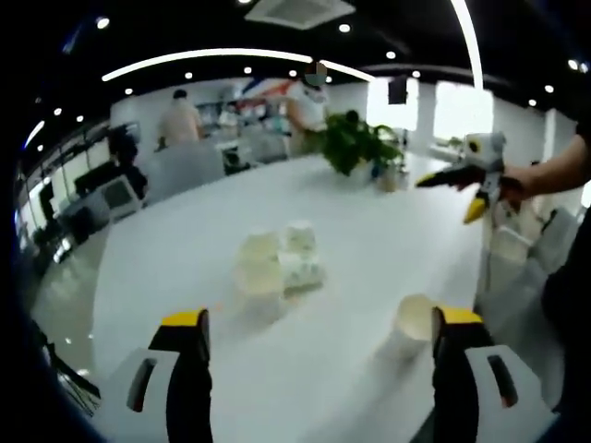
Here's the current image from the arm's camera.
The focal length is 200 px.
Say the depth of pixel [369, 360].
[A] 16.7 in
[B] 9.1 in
B
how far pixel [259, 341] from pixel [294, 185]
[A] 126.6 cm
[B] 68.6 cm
B
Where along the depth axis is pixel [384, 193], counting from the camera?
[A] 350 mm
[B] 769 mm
B
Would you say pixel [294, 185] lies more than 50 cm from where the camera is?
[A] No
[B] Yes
B
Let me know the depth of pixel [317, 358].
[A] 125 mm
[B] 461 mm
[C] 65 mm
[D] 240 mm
D
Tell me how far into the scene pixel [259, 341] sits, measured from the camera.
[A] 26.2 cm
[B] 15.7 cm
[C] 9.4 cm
A
